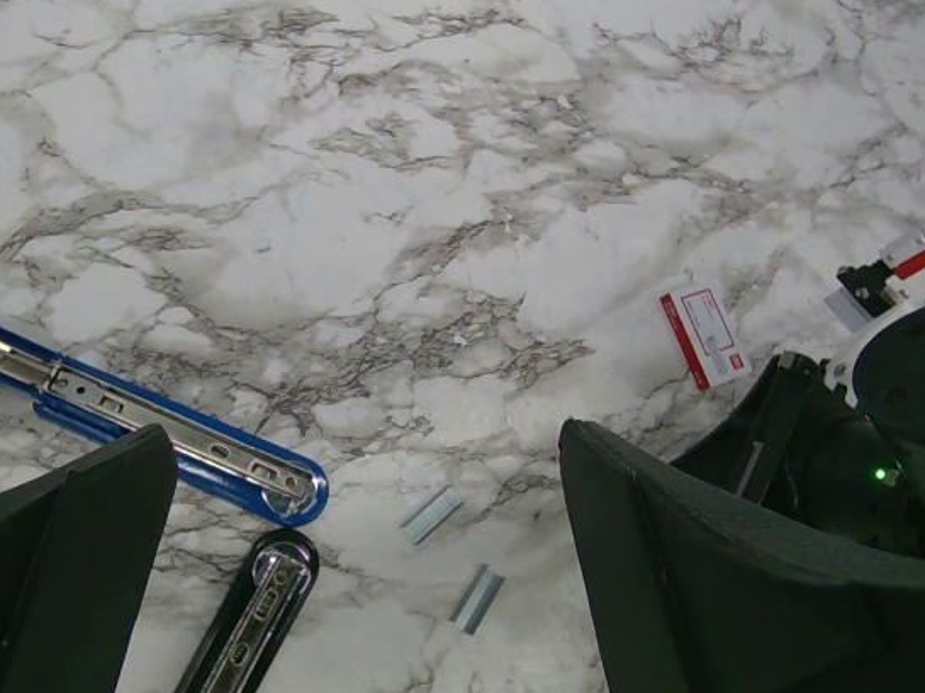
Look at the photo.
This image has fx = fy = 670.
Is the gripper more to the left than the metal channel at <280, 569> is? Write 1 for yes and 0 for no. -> 0
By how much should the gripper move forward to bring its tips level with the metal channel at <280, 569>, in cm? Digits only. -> 4.7
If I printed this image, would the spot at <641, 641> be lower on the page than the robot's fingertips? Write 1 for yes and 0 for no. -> 1
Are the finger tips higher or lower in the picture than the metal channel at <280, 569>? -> higher
